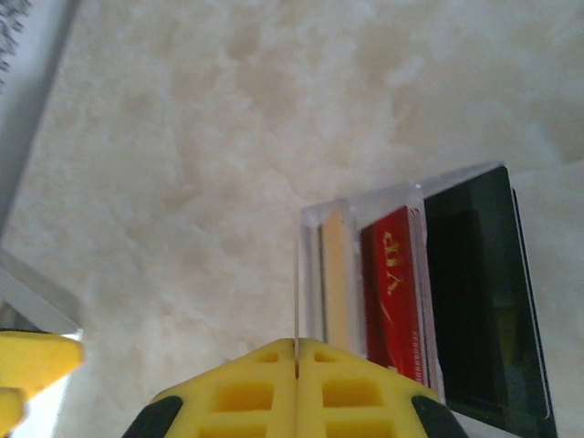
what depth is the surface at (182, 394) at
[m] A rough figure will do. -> Its depth is about 0.06 metres.
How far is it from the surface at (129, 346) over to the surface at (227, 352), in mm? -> Roughly 117 millimetres.
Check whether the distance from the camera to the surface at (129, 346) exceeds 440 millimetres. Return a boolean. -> false
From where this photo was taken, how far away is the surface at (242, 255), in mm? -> Estimated at 272 millimetres.
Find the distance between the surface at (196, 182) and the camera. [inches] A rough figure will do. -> Roughly 12 inches from the viewpoint.
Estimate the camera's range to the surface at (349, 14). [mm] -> The camera is 257 millimetres from the surface at (349, 14).
